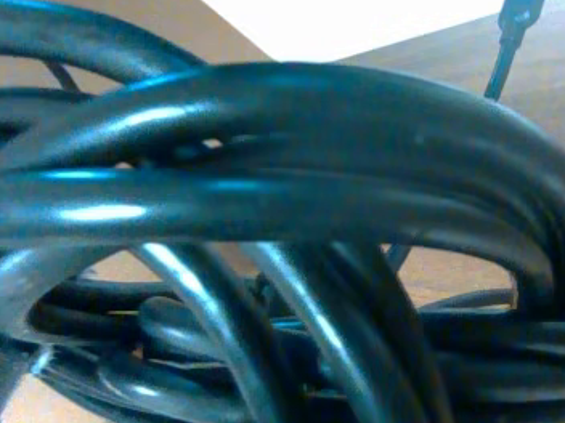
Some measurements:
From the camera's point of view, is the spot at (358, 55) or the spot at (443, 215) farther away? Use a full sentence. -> Between the spot at (443, 215) and the spot at (358, 55), the greater distance from the camera belongs to the spot at (358, 55).
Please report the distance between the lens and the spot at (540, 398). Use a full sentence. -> Relative to the camera, the spot at (540, 398) sits at a depth of 7.9 cm.
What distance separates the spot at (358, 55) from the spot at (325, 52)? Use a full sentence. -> From the spot at (358, 55) to the spot at (325, 52) it is 8.5 cm.
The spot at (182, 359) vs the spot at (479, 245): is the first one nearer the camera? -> No
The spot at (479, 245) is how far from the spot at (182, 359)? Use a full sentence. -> In the real scene, the spot at (182, 359) and the spot at (479, 245) are separated by 5.8 cm, point to point.
